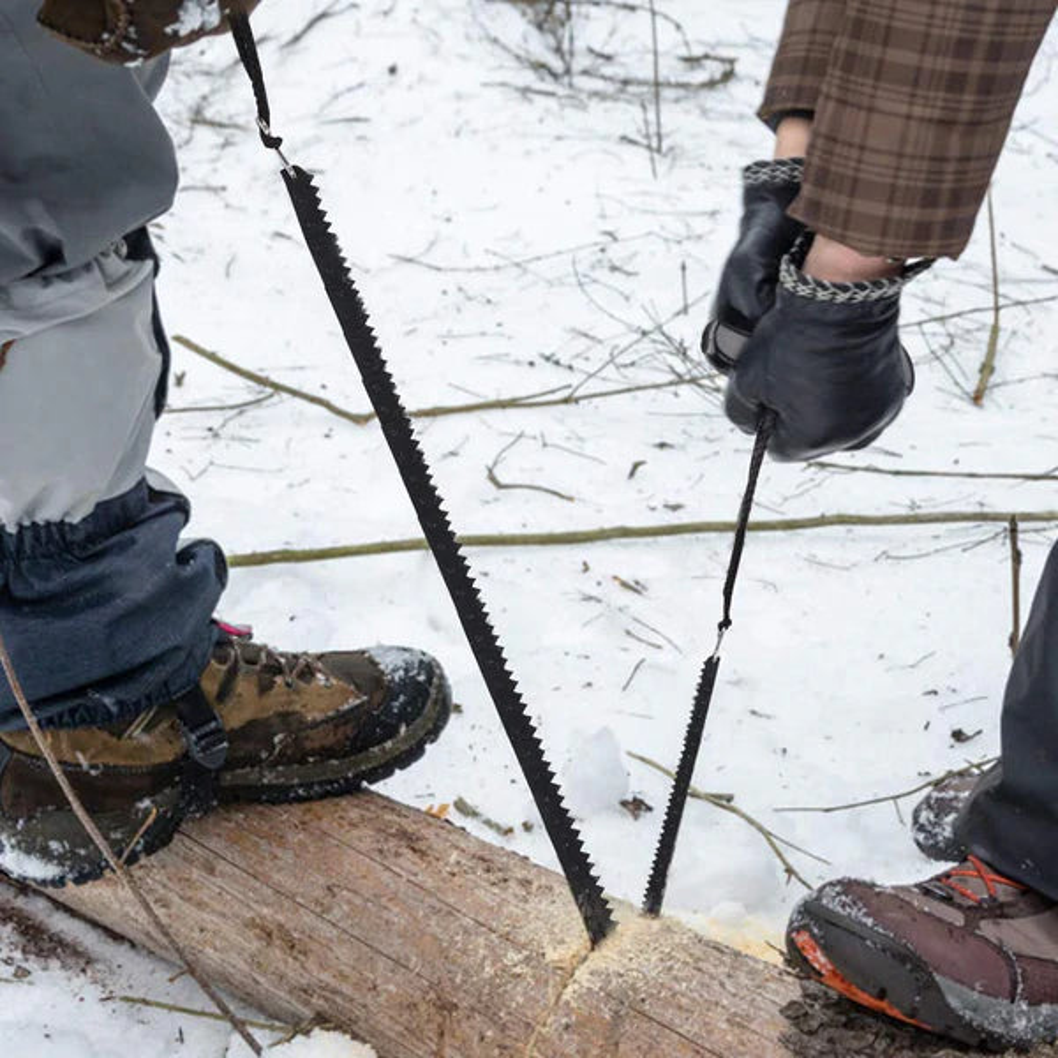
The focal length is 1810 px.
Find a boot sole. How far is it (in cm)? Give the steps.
Location: (230, 794)
Edge pixels: (0, 871), (445, 723)
Span in pixels = √((445 - 0)² + (871 - 723)²) = 469 px
True span ≈ 34.0 cm
Depth = focal length × true span / span in pixels = 1810 × 34.0 / 469 = 131.2 cm
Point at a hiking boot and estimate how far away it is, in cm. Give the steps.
Location: (944, 817)
Edge pixels: (926, 856), (965, 773)
Span in pixels = √((965 - 926)² + (856 - 773)²) = 92 px
True span ≈ 6.7 cm
Depth = focal length × true span / span in pixels = 1810 × 6.7 / 92 = 131.8 cm
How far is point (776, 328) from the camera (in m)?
1.116
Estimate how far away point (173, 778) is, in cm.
128.0
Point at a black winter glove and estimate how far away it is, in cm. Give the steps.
Location: (824, 364)
Edge pixels: (773, 455), (924, 261)
Span in pixels = √((924 - 773)² + (455 - 261)²) = 246 px
True span ≈ 15.1 cm
Depth = focal length × true span / span in pixels = 1810 × 15.1 / 246 = 111.1 cm
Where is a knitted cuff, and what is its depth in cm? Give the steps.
Location: (840, 290)
Edge pixels: (780, 274), (930, 267)
Span in pixels = √((930 - 780)² + (274 - 267)²) = 150 px
True span ≈ 9.0 cm
Depth = focal length × true span / span in pixels = 1810 × 9.0 / 150 = 108.6 cm
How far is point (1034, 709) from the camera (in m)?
1.181
